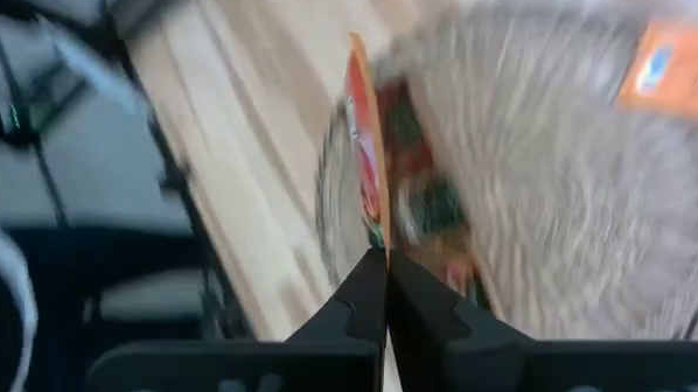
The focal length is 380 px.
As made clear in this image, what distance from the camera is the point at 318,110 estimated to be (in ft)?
1.41

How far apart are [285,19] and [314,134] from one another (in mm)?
144

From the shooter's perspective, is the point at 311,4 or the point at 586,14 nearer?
the point at 586,14

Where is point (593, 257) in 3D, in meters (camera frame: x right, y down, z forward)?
(0.215, 0.054, 0.330)

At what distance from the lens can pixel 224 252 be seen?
19.18 inches

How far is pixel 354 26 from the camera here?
0.41 meters

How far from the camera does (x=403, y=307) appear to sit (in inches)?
3.20

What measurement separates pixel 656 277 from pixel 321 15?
41.2 centimetres

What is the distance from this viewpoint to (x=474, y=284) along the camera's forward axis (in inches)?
13.16

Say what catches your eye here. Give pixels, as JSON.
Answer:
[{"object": "orange tea sachet", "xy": [364, 147]}]

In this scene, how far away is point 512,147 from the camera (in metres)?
0.35

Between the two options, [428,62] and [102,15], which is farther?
[102,15]

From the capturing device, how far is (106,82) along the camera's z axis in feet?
1.62

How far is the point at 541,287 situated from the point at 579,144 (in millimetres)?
134

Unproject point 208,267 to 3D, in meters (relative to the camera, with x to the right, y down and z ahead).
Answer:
(-0.185, 0.094, 0.496)

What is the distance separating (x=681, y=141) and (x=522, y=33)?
158mm

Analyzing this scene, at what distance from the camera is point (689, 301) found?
1.002 ft
